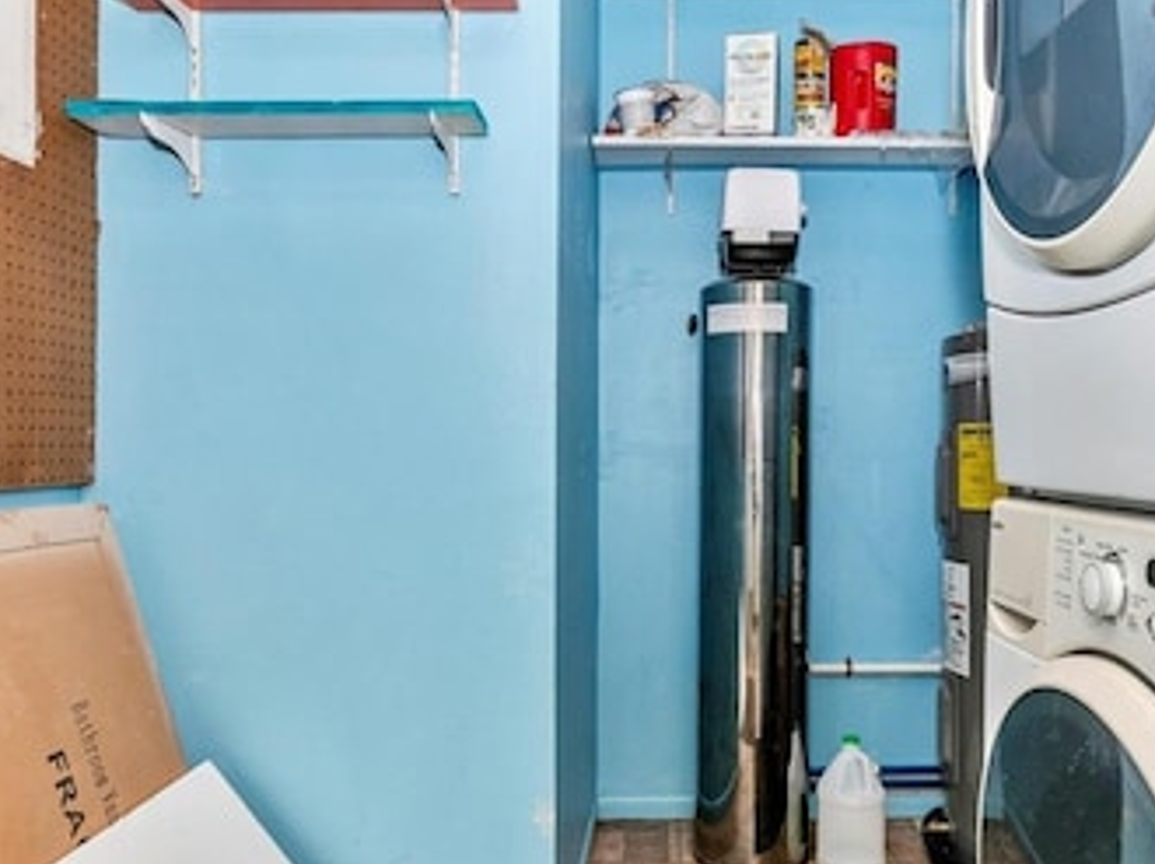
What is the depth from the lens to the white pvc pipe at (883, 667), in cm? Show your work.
Opposite edges: (808, 668), (942, 668)
True size across the view ≈ 35.4 cm
Apparent size = 942 − 808 = 134 px
Focal length ≈ 1050 px
Depth = focal length × true size ÷ apparent size = 1050 × 35.4 ÷ 134 = 277.4 cm
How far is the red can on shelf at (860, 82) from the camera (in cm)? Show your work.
Opposite edges: (864, 40), (864, 135)
True size across the view ≈ 22.9 cm
Apparent size = 135 − 40 = 95 px
Depth = focal length × true size ÷ apparent size = 1050 × 22.9 ÷ 95 = 253.1 cm
